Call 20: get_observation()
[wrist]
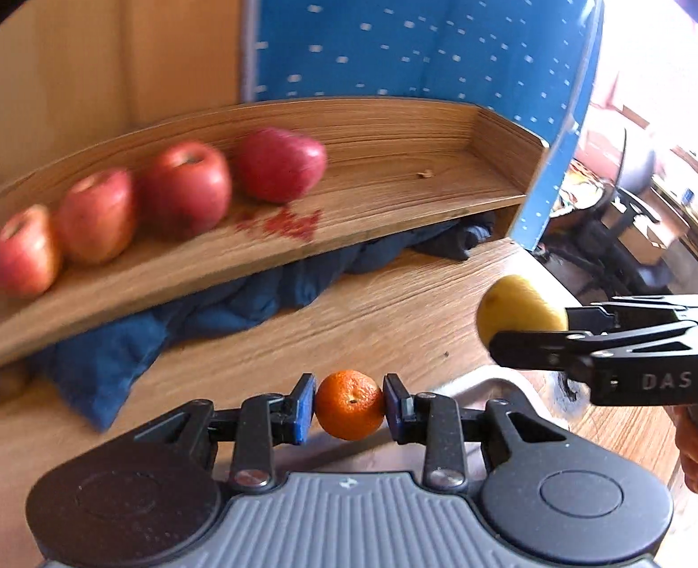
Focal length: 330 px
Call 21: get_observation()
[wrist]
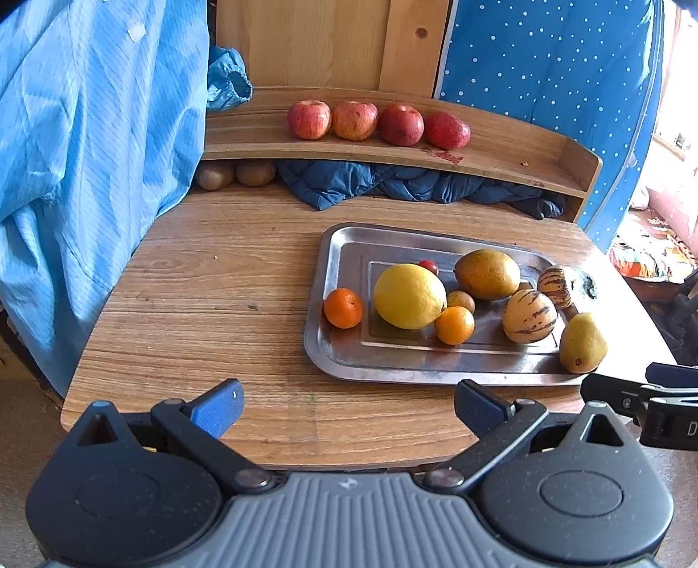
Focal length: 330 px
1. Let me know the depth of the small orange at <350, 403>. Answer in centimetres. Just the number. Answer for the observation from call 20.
13.3
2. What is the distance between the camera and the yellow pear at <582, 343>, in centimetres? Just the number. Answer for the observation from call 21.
24.1
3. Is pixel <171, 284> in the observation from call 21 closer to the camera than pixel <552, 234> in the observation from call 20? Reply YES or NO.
YES
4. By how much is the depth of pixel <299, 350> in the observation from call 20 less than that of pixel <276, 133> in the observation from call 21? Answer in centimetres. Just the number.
20.3
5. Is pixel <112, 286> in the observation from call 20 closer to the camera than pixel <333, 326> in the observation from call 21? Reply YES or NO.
YES
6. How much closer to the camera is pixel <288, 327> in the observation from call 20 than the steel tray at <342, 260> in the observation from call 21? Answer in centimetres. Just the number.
9.4
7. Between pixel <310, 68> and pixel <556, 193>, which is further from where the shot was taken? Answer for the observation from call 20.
pixel <556, 193>
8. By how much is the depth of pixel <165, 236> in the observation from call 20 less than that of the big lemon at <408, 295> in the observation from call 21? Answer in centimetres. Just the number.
4.9
